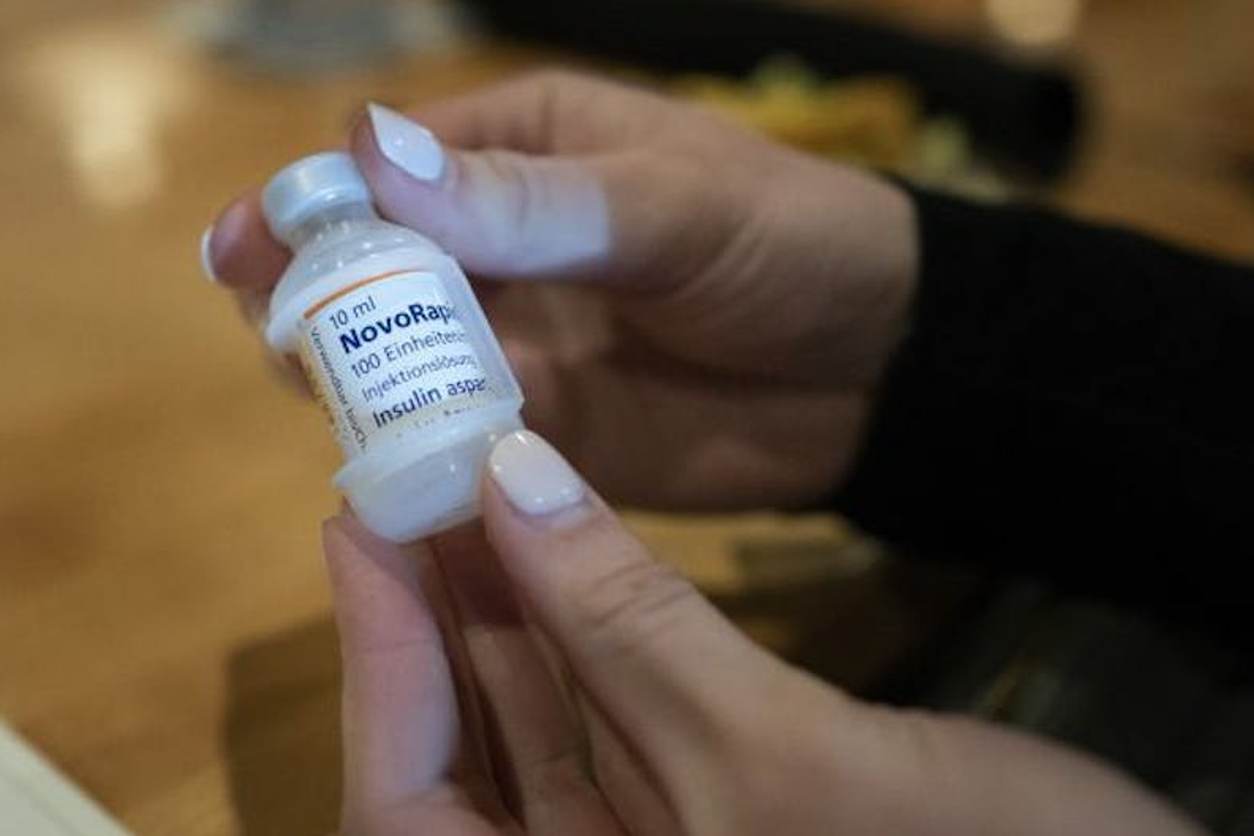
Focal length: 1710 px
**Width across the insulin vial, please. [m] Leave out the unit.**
0.022

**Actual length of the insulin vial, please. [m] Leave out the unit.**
0.047

